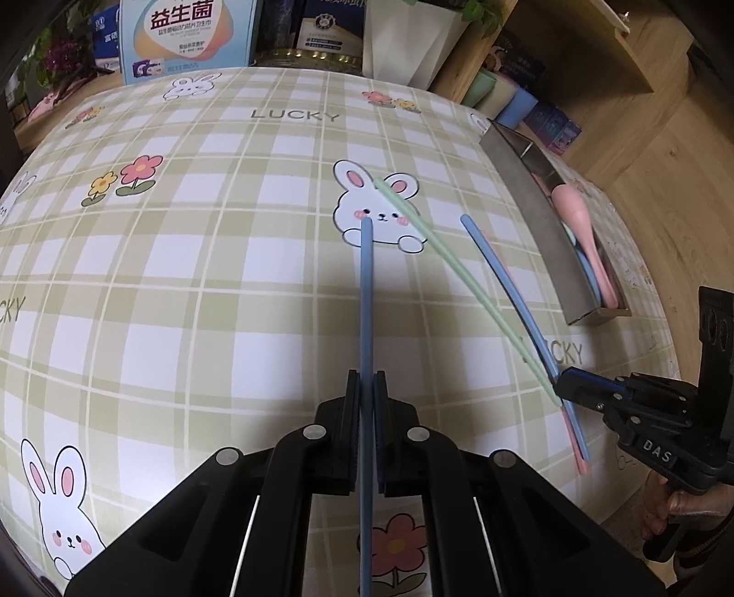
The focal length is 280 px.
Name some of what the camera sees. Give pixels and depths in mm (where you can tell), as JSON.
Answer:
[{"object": "light-blue box", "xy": [188, 36]}, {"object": "white planter", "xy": [408, 41]}, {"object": "green-checked cloth", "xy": [183, 285], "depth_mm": 136}]

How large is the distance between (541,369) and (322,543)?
18.4cm

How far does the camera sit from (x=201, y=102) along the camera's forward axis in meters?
0.219

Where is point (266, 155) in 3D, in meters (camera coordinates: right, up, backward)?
(-0.080, 0.122, -0.198)

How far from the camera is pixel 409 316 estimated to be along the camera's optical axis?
16.7 cm

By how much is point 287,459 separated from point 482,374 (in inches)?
5.35

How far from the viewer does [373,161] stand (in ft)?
0.744

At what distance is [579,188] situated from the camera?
1.362 ft

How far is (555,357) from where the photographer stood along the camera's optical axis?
18.8 cm

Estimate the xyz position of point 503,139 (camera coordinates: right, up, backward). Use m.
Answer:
(0.168, 0.201, -0.269)

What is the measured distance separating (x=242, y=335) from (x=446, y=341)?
4.59 inches

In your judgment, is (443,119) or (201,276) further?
(443,119)

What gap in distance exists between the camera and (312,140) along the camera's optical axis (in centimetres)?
22.1

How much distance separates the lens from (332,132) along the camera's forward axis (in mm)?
235

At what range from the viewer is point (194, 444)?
0.104m

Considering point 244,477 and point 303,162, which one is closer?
point 244,477

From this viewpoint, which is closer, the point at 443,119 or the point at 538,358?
the point at 538,358

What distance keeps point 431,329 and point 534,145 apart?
0.355m
